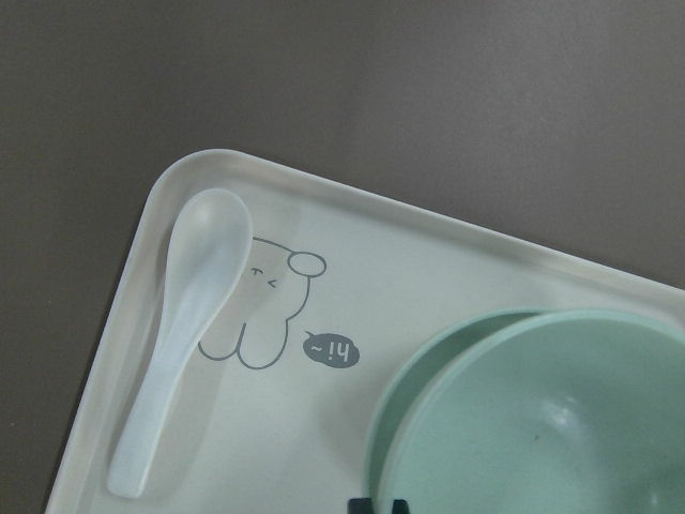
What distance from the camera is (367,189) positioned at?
257 millimetres

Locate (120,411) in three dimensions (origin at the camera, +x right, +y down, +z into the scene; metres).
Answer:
(-0.105, 0.072, 0.235)

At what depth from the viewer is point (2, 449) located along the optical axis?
23.0 centimetres

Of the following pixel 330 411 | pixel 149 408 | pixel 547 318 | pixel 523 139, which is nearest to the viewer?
pixel 547 318

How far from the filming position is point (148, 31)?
0.249m

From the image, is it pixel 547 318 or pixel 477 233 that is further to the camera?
pixel 477 233

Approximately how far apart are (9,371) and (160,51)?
17.0cm

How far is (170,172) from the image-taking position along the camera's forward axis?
0.764ft

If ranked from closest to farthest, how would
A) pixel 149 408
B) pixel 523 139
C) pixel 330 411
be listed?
pixel 149 408 → pixel 330 411 → pixel 523 139

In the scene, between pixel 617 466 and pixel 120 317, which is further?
pixel 120 317

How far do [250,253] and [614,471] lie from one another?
0.597 feet

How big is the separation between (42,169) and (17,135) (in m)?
0.020

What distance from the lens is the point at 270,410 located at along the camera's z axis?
0.800 ft

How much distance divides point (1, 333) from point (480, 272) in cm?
23.5

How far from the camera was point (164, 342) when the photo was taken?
0.228 metres

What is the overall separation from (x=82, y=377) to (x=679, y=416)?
0.251 meters

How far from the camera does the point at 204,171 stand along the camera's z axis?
0.790ft

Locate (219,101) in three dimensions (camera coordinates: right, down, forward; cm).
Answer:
(-6.2, -8.0, 25.1)

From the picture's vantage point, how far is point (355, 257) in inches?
9.94

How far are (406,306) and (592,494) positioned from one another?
0.367ft

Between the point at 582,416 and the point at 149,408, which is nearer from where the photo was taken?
the point at 582,416

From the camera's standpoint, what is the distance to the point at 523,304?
262 mm

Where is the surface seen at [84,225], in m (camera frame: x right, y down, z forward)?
(-0.125, -0.017, 0.240)
